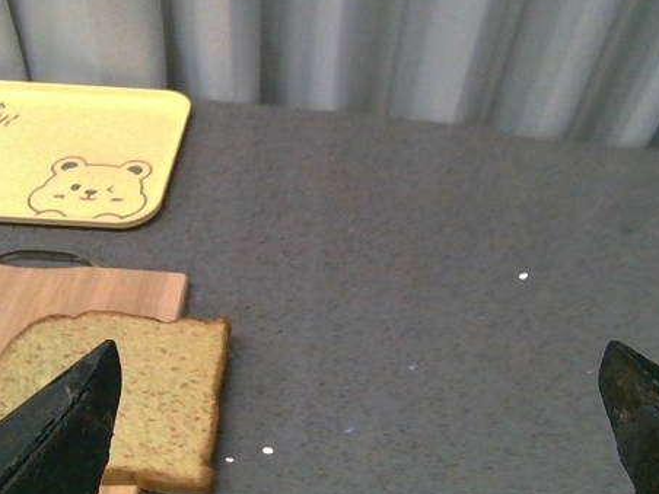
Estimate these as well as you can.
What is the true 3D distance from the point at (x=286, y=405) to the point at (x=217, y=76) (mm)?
It's about 429mm.
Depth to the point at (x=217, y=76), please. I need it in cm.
Looks like 67.2cm.
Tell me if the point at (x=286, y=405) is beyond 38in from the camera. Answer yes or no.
no
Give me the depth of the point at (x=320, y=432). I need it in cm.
Close to 37.7cm.
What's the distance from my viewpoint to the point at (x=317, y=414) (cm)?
The point at (x=317, y=414) sits about 38.6cm away.
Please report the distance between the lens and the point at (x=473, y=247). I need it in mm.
525mm or so.
